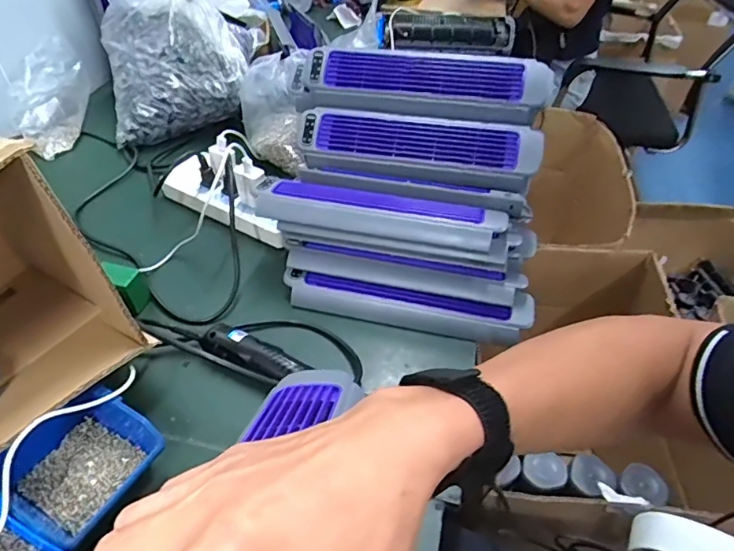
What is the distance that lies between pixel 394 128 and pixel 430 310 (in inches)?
9.20

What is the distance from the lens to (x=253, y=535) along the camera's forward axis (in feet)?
0.591

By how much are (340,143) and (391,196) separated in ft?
0.332

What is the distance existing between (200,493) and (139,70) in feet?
2.732

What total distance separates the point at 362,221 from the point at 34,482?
0.417m

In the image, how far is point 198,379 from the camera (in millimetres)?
570

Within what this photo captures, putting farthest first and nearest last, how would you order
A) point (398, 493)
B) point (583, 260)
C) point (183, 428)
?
1. point (583, 260)
2. point (183, 428)
3. point (398, 493)

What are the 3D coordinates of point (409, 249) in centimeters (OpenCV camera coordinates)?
(5.1, -3.1, 60.8)

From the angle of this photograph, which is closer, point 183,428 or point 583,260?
point 183,428

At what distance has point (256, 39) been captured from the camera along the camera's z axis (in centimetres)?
105.3

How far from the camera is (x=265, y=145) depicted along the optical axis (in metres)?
0.820

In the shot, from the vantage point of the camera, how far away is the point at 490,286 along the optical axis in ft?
1.966

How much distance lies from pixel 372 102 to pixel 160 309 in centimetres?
37.3

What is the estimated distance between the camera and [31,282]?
2.067ft

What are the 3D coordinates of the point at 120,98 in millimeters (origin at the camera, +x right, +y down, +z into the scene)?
(-411, -295, 852)

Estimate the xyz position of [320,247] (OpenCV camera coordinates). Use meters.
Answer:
(-0.057, -0.034, 0.625)

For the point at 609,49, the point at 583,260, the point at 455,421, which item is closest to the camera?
the point at 455,421

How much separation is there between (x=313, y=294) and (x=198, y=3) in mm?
546

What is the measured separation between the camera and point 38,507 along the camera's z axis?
457mm

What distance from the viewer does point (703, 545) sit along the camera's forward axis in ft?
1.717

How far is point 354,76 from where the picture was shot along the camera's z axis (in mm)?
672

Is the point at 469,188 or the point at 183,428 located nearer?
the point at 183,428

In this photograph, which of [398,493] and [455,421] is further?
[455,421]
